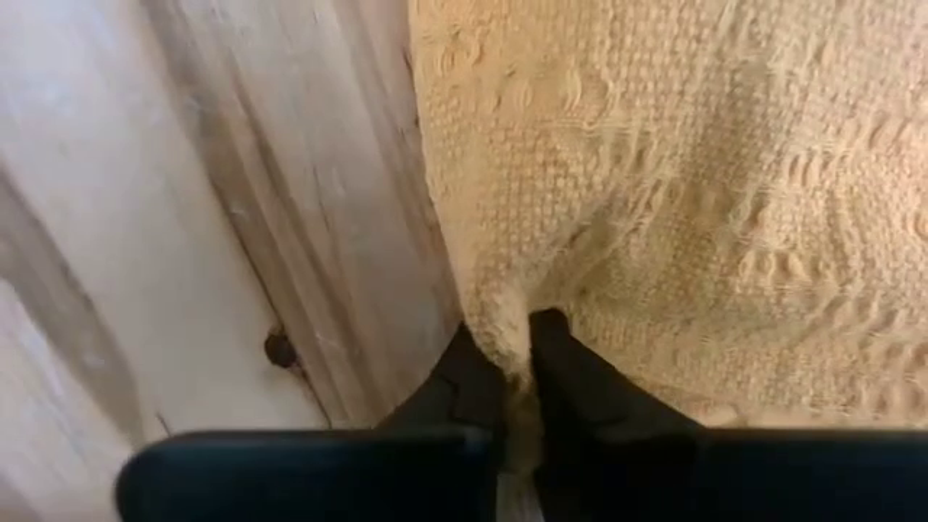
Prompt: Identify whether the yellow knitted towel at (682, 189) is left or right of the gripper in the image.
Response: Right, that's it.

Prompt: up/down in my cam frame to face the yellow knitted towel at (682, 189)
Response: Should be up.

